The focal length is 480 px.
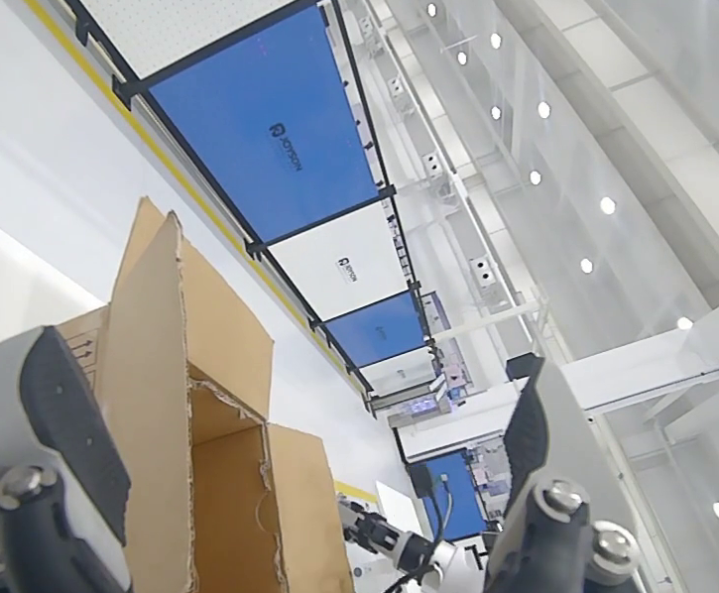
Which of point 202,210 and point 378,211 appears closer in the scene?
point 202,210

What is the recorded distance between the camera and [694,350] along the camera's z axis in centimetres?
524.2

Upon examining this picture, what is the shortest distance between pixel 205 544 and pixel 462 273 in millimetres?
7117

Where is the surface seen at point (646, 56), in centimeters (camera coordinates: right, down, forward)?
(341.7, -288.1, 616.6)

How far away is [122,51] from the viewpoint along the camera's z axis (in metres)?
2.154

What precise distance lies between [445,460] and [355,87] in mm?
4939

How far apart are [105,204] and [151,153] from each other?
68.4 cm

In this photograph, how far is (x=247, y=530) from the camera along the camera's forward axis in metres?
0.529

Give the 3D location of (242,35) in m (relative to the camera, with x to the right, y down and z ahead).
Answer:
(-0.554, -1.236, 2.274)

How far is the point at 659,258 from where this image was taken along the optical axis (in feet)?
20.936

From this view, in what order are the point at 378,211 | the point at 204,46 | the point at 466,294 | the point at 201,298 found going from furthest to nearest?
the point at 466,294 > the point at 378,211 > the point at 204,46 > the point at 201,298

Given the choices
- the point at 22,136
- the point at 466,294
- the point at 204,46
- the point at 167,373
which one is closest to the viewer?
the point at 167,373

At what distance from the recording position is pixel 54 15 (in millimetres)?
1923

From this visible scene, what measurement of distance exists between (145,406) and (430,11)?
31.983 ft

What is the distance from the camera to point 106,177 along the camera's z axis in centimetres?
191.8

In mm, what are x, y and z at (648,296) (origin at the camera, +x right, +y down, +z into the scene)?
(3623, 19, 6372)

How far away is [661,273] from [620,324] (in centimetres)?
92.0

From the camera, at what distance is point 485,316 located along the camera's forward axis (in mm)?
7172

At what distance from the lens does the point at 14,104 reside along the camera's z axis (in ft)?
4.921

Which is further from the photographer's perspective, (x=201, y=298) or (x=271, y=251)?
(x=271, y=251)

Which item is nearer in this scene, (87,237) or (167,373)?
(167,373)

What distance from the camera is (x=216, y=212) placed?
3.042 meters

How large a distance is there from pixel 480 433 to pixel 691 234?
11.014ft
